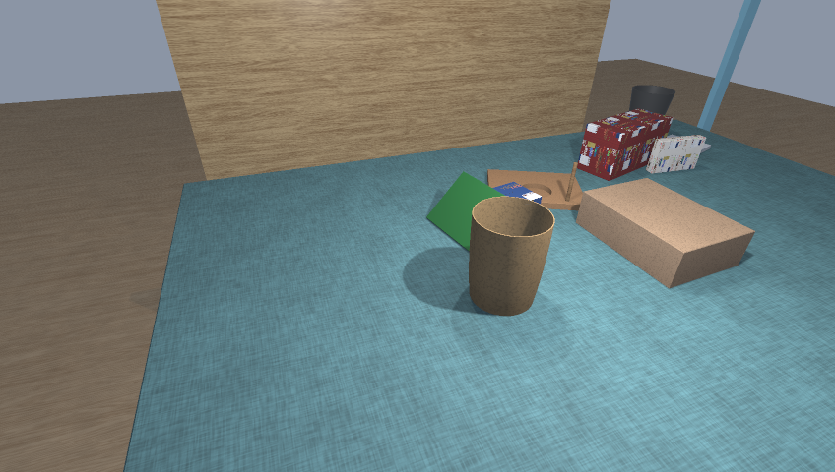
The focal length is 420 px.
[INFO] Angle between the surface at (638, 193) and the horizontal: 0°
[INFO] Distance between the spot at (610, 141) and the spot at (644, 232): 28 centimeters
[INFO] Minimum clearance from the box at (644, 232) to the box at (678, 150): 16 centimeters
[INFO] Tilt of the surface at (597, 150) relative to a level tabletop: 90°
